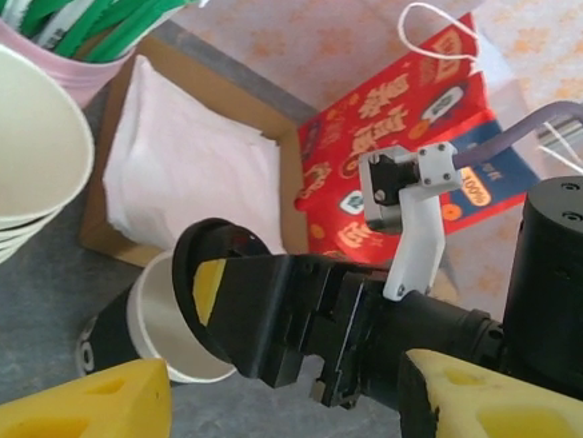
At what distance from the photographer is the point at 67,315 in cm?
39.1

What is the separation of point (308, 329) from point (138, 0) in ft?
0.72

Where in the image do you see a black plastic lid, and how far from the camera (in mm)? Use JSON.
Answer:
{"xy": [184, 271], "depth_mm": 287}

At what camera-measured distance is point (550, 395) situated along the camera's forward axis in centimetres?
7.4

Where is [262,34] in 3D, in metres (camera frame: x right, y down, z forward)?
(-0.040, -0.249, 0.692)

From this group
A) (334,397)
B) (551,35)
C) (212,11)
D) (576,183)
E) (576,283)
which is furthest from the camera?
(551,35)

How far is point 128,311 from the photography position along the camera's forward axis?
0.32 meters

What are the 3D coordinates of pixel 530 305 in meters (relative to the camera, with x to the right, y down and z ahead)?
(0.085, 0.030, 0.190)

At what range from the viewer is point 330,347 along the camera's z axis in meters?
0.23

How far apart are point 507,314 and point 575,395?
3.5 centimetres

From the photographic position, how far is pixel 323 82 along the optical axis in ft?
2.55

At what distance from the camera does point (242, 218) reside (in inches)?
20.56

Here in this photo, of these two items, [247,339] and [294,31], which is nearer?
[247,339]

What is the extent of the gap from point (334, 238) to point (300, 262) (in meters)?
0.34

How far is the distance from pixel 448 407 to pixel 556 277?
0.13 meters

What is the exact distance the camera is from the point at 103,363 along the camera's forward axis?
354mm

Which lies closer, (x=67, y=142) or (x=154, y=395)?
(x=154, y=395)

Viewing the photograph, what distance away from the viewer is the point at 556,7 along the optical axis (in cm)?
69.4

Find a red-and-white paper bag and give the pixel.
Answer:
(410, 144)
